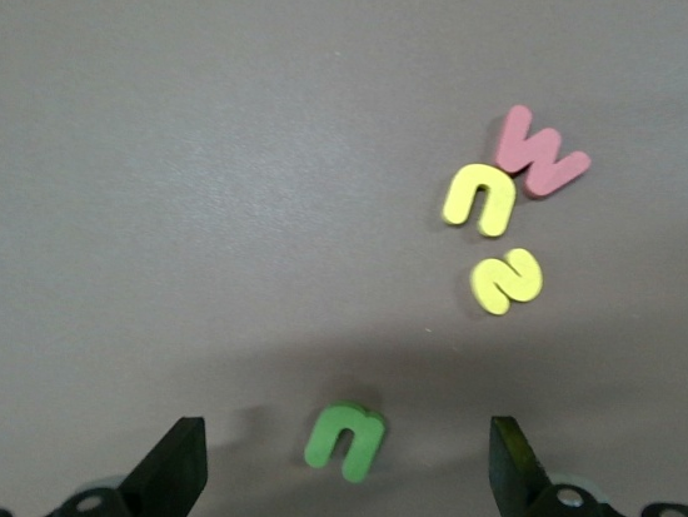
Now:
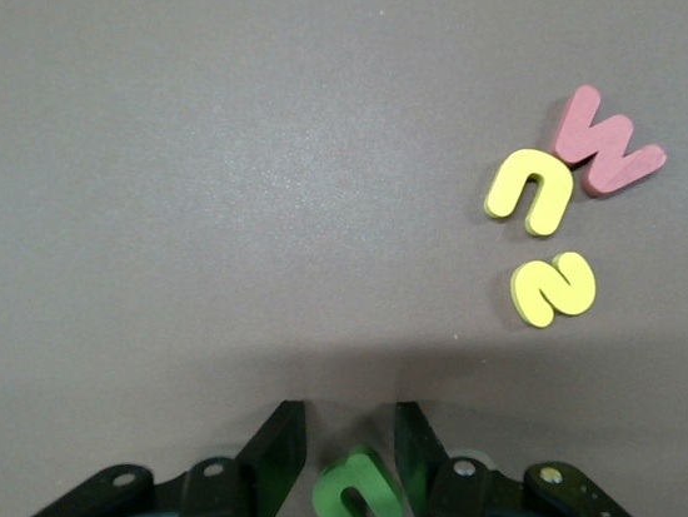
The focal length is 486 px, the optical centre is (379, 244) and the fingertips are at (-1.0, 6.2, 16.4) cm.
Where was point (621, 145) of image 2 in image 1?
[552, 154]
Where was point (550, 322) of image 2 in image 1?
[507, 309]
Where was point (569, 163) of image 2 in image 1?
[510, 172]
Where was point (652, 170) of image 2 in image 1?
[579, 173]
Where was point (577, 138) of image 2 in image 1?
[515, 150]
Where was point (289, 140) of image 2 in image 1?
[266, 173]
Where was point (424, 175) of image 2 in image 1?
[388, 193]
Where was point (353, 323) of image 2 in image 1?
[338, 327]
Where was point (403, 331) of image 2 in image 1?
[382, 329]
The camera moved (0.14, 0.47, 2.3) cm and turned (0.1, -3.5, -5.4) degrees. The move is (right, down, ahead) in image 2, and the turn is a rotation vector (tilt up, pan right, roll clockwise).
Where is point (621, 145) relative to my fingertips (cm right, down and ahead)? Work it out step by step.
Match in image 1: (552, 154)
Lens distortion: small
With the camera's turn undone = (552, 154) rotated by (-0.1, 3.5, 5.4) degrees = (594, 171)
Disparity in x = 594 - 621 = -27 px
Pixels from centre = 594 - 379 = 215 px
Depth = (focal length * move right - pixels from centre * move ahead) / disparity = (486 * 0.14 - 215 * 2.3) / (-27) = (68.04 - 494.5) / (-27) = -426.46 / (-27) = 15.8 cm
Right of the camera = (x - centre x) * depth / focal length = (621 - 379) * 15.8 / 486 = 7.9 cm
Down from the camera = (y - centre y) * depth / focal length = (145 - 244) * 15.8 / 486 = -3.2 cm
From the fingertips = (right, down, depth) - fingertips = (7.9, -3.2, 15.8) - (-1.0, 6.2, 16.4) = (8.9, -9.4, -0.6) cm
If I closed now, would that point be between the fingertips? no
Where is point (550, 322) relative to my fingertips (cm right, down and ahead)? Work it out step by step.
Match in image 1: (507, 309)
Lens distortion: small
With the camera's turn undone = (507, 309) rotated by (-0.1, 3.5, 5.4) degrees = (532, 324)
Disparity in x = 532 - 550 = -18 px
Pixels from centre = 532 - 379 = 153 px
Depth = (focal length * move right - pixels from centre * move ahead) / disparity = (486 * 0.14 - 153 * 2.3) / (-18) = (68.04 - 351.9) / (-18) = -283.86 / (-18) = 15.8 cm
Right of the camera = (x - centre x) * depth / focal length = (550 - 379) * 15.8 / 486 = 5.6 cm
Down from the camera = (y - centre y) * depth / focal length = (322 - 244) * 15.8 / 486 = 2.5 cm
From the fingertips = (right, down, depth) - fingertips = (5.6, 2.5, 15.8) - (-1.0, 6.2, 16.4) = (6.6, -3.7, -0.6) cm
If I closed now, would that point be between the fingertips? no
